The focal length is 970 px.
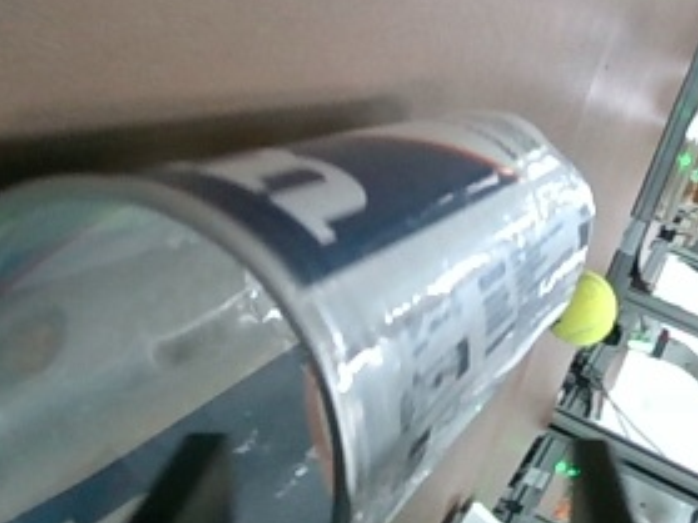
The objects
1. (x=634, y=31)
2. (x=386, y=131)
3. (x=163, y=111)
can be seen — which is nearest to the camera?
(x=163, y=111)

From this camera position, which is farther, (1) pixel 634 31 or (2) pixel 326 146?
(1) pixel 634 31

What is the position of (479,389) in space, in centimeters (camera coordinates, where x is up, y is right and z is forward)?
(-2.6, 2.7, 20.1)

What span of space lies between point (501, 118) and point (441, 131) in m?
0.04

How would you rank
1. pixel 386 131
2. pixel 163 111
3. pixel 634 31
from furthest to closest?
pixel 634 31
pixel 386 131
pixel 163 111

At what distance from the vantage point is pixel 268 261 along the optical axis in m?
0.14

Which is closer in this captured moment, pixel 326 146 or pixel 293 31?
pixel 326 146

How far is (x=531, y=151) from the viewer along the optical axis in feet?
0.80

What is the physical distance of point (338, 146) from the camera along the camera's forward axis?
19.8 centimetres

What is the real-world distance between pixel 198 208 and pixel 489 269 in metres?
0.07

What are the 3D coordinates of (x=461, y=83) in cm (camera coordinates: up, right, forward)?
(6.8, 4.3, 36.5)

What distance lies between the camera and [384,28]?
272 mm

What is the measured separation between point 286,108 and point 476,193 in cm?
6.0

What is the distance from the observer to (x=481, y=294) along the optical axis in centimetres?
19.0

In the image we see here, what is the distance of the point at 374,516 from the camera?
0.16m

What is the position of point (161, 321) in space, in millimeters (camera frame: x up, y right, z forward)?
(-11, -36, 198)

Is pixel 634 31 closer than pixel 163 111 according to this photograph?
No

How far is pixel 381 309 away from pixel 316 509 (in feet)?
0.14

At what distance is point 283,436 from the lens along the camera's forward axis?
0.654 ft

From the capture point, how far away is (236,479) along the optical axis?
0.616 ft

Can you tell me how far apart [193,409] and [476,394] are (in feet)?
0.19

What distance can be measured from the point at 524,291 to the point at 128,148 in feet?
0.29

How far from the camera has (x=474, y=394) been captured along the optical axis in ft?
0.65
